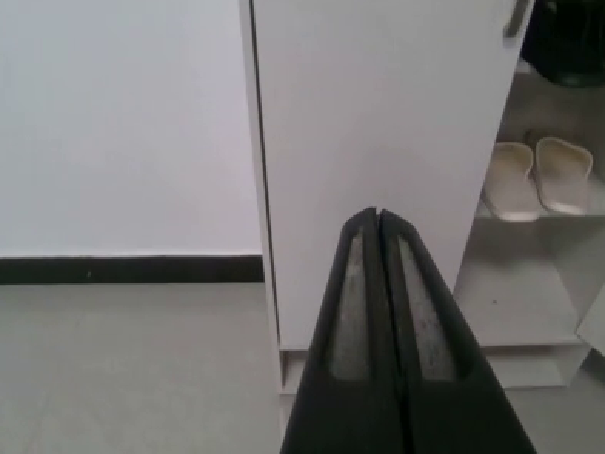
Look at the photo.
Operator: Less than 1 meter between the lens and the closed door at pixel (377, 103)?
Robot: yes
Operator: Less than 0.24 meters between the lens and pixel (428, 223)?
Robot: no
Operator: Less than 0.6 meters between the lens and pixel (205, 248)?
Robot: no
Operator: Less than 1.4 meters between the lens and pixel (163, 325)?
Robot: yes
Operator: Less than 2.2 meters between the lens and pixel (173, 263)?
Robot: yes
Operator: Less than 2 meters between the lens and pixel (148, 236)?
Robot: yes
